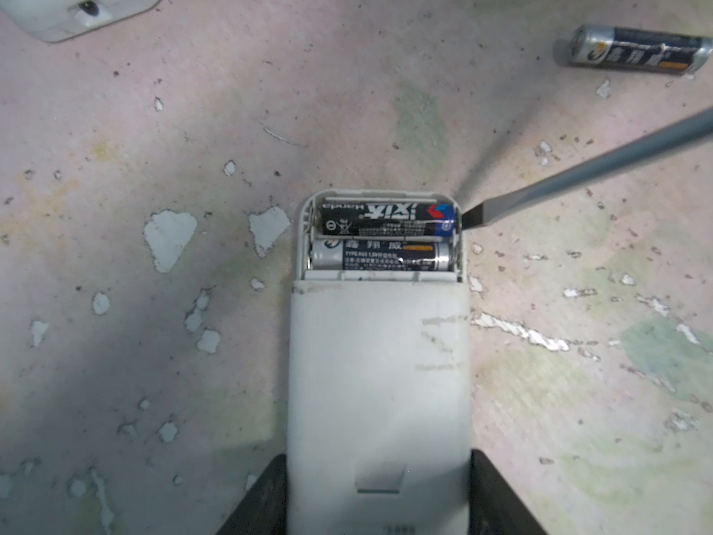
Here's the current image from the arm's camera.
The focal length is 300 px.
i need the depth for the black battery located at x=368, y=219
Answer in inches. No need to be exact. Around 4 in.
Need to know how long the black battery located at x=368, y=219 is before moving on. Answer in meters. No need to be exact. Around 0.04 m, longest side.
